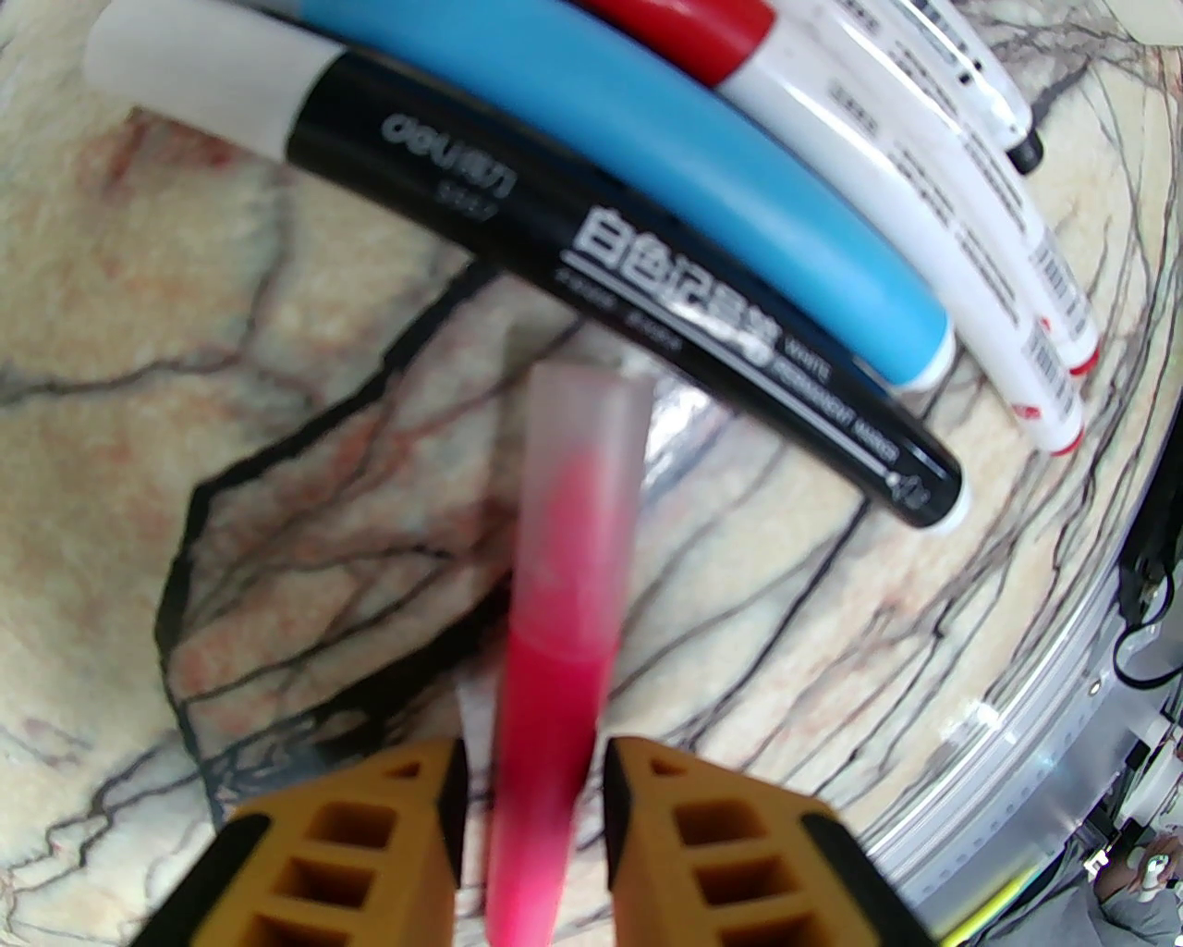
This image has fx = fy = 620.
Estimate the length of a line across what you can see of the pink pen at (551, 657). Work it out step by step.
True size ≈ 1.4 cm
Endpoints: (508, 653), (612, 663)
Size in the image = √((612 - 508)² + (663 - 653)²) = 104 px
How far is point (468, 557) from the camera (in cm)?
8.4
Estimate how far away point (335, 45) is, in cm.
5.1
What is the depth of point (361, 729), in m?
0.089
